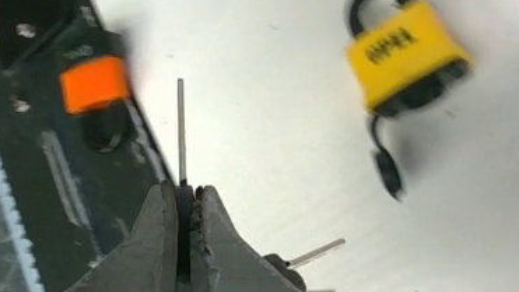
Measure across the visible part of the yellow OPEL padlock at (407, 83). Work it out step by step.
Real size ≈ 4.6 cm
Edge pixels: (363, 95), (469, 67)
Size in pixels = sqrt((469 - 363)^2 + (95 - 67)^2) = 110 px
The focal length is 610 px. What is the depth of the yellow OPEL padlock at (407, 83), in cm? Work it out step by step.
Depth = focal length * real size / size in pixels = 610 * 4.6 / 110 = 25.5 cm
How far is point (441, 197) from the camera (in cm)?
27.8
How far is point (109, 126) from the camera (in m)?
0.38
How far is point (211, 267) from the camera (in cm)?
9.2
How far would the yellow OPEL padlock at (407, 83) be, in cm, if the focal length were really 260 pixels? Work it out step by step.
Depth = focal length * real size / size in pixels = 260 * 4.6 / 110 = 10.9 cm
